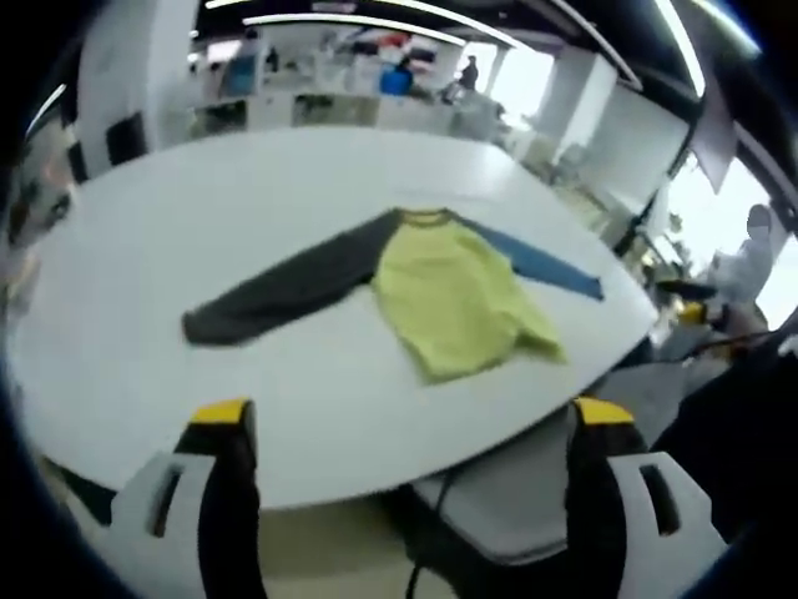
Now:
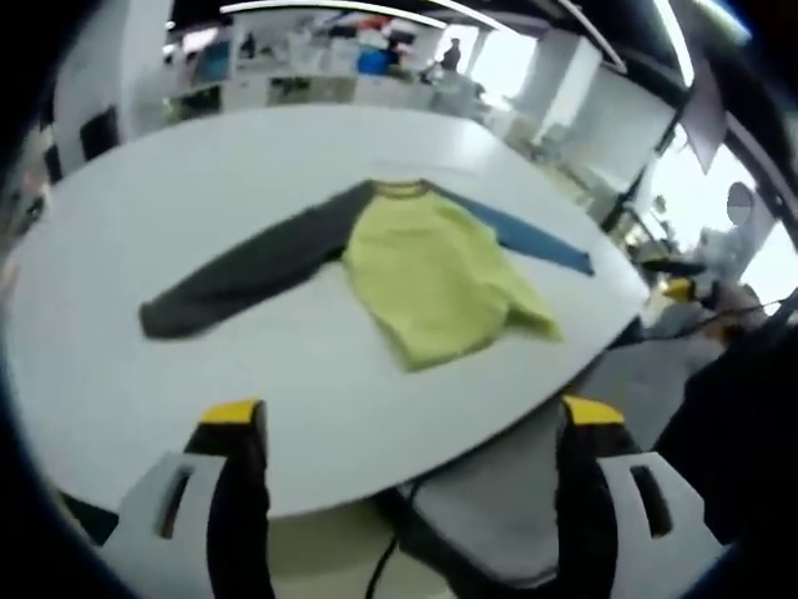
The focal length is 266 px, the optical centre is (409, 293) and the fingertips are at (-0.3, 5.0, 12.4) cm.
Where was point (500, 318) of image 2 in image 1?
[510, 342]
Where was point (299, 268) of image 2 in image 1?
[332, 291]
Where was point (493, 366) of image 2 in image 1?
[503, 384]
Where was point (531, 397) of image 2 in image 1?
[536, 412]
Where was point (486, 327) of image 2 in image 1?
[498, 350]
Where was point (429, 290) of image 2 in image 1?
[449, 315]
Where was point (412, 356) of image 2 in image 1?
[432, 371]
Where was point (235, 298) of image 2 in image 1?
[272, 315]
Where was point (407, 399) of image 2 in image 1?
[423, 409]
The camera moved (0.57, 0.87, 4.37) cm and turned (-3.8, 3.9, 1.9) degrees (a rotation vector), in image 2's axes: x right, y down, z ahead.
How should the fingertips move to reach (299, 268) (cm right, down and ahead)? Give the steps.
Match in image 1: (332, 291)
Lens distortion: too large to triangulate
Depth by eye ≈ 32.9 cm
Right of the camera ≈ -14.4 cm
Down from the camera ≈ -3.3 cm
Offset = (right, down, depth) − fingertips = (-14.4, -3.3, 32.9) − (-0.3, 5.0, 12.4) = (-14.1, -8.3, 20.5) cm
If I closed now, would that point be between the fingertips? no
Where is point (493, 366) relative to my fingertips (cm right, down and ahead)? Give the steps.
Match in image 1: (503, 384)
Lens distortion: too large to triangulate
Depth by eye ≈ 31.9 cm
Right of the camera ≈ 10.7 cm
Down from the camera ≈ 9.2 cm
Offset = (right, down, depth) − fingertips = (10.7, 9.2, 31.9) − (-0.3, 5.0, 12.4) = (11.0, 4.2, 19.5) cm
If I closed now, would that point be between the fingertips? no
